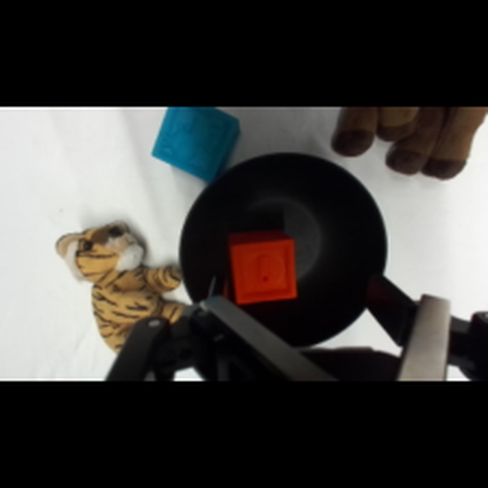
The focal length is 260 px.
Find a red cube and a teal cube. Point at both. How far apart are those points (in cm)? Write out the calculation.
Red cube: pixel (262, 271), depth ≈ 20.0 cm
Teal cube: pixel (197, 142), depth ≈ 21.4 cm
Gap across the image ≈ 11.6 cm
Depth gap = 21.4 − 20.0 = 1.4 cm
Straight-line distance = √(gap across the image² + depth gap²) = √(11.6² + 1.4²) = 11.7 cm
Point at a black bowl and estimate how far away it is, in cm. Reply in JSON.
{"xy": [327, 208], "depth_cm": 25.8}
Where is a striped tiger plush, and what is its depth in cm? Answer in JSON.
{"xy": [114, 284], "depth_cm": 25.3}
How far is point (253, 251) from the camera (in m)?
0.196
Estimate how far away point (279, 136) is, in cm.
25.7
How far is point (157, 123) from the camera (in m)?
0.259
